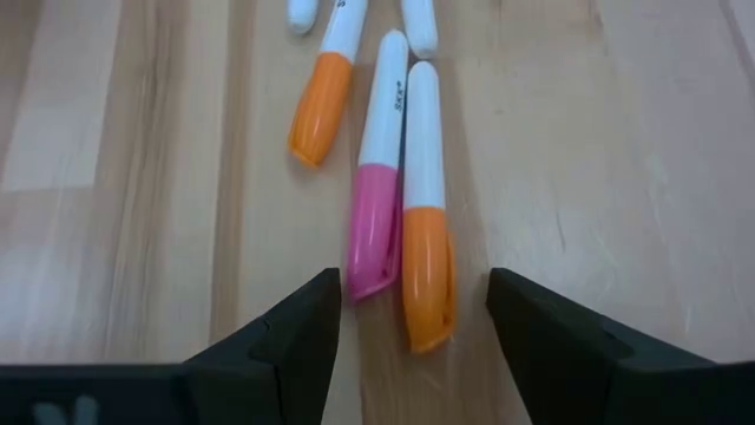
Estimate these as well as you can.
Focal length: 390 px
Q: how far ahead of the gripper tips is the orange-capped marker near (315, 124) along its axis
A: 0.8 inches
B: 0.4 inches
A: A
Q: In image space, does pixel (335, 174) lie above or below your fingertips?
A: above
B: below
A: A
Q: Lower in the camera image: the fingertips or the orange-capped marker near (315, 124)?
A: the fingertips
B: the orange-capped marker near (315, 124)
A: A
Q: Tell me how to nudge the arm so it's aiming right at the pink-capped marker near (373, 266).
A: left by 0.5 inches / up by 0.3 inches
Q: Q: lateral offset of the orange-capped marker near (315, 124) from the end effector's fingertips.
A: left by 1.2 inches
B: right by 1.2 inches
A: A
